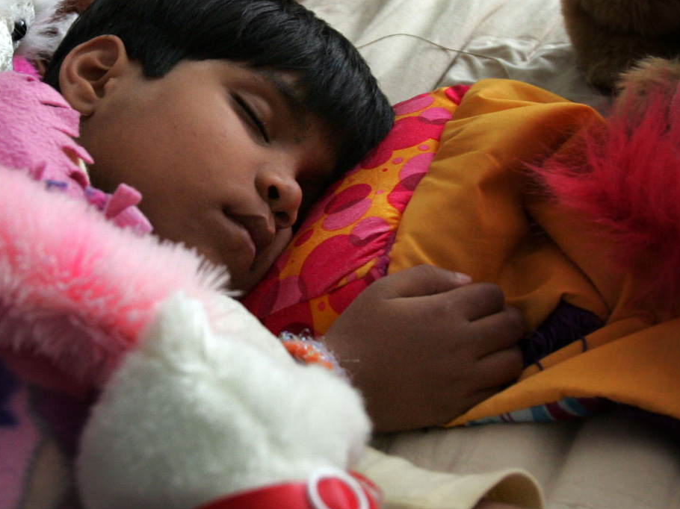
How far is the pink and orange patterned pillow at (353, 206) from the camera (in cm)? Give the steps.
Edges: (468, 87), (267, 327)
True size ≈ 27.0 cm
Apparent size = √((468 − 267)² + (327 − 87)²) = 313 px
Focal length ≈ 1040 px
Depth = focal length × true size ÷ apparent size = 1040 × 27.0 ÷ 313 = 89.7 cm
